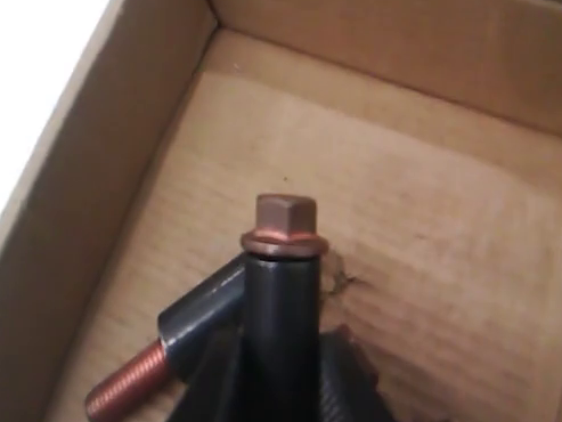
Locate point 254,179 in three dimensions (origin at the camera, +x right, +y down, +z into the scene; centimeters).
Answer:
(-0.9, -1.1, 20.5)

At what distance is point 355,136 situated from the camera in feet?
0.67

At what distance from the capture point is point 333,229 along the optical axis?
0.19 meters

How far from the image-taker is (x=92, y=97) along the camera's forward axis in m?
0.18

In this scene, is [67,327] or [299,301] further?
[67,327]

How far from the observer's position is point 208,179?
0.685 ft

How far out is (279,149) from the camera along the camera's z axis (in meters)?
0.21

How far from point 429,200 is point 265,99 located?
72 millimetres

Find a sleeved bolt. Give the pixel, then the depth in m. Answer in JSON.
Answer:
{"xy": [281, 295], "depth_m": 0.117}

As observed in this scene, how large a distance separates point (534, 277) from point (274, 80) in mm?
114

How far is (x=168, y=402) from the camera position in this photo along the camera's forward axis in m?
0.18

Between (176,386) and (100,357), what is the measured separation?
28 millimetres

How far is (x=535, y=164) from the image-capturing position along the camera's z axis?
0.622ft

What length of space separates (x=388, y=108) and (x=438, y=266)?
6.0 centimetres

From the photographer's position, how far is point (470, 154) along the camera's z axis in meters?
0.19

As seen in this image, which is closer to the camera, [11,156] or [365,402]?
[365,402]

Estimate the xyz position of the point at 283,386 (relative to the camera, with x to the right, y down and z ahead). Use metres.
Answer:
(0.000, 0.036, 0.118)
